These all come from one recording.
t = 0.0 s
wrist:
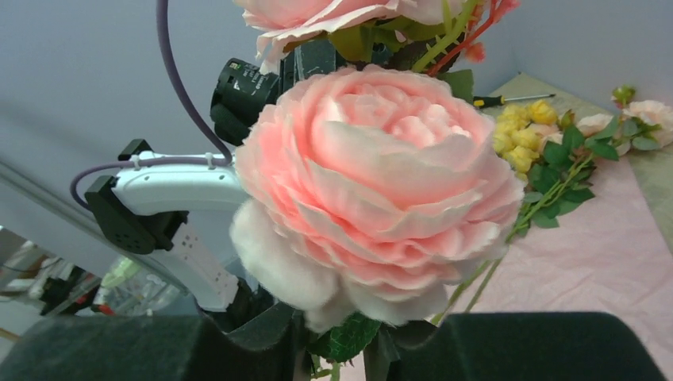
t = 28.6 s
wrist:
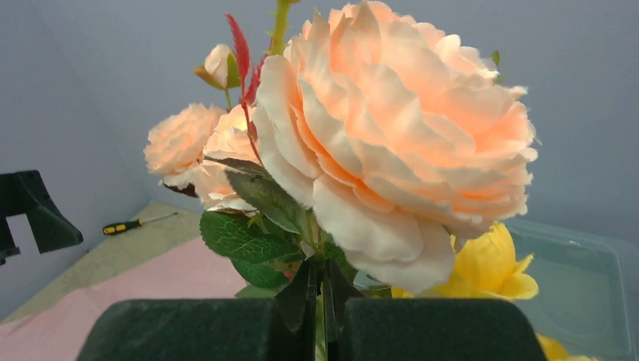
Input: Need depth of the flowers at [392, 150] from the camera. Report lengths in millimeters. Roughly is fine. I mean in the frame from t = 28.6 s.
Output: 88
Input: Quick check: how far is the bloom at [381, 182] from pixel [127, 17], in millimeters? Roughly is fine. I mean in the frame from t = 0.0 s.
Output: 732
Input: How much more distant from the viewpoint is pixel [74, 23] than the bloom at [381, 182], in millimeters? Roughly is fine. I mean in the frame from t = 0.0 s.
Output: 514
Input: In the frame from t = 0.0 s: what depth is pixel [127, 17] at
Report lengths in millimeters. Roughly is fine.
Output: 616
